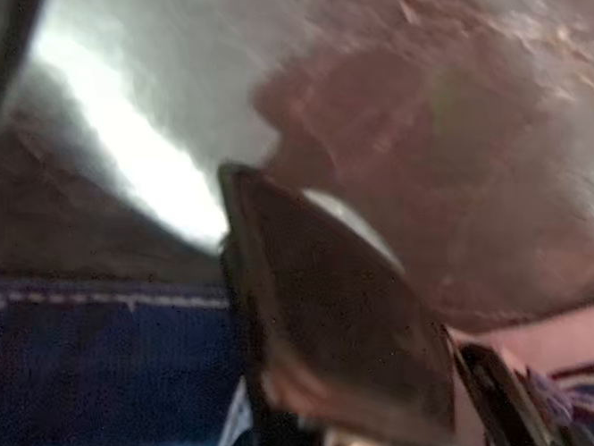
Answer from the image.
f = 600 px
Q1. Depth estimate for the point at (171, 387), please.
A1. The depth is 111 millimetres.

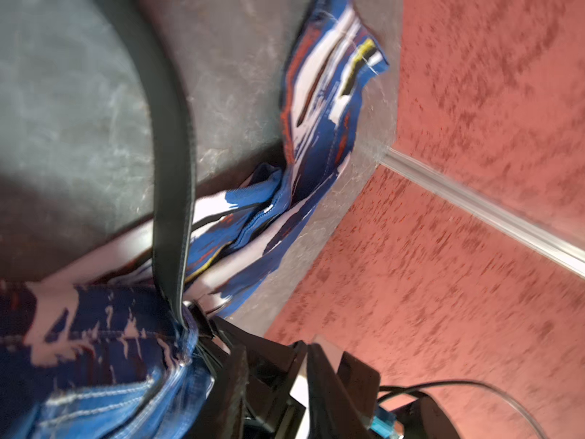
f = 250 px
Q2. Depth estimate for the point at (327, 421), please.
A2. The depth is 64 millimetres.

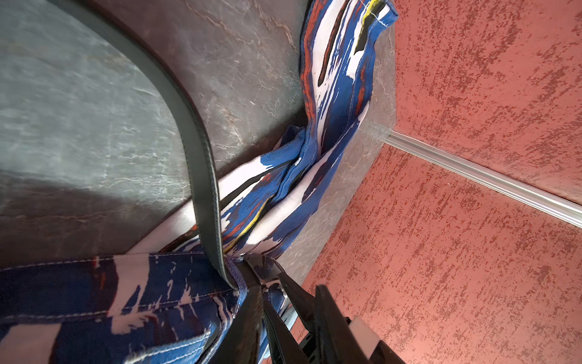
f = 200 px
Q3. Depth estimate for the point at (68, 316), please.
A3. The depth is 102 millimetres.

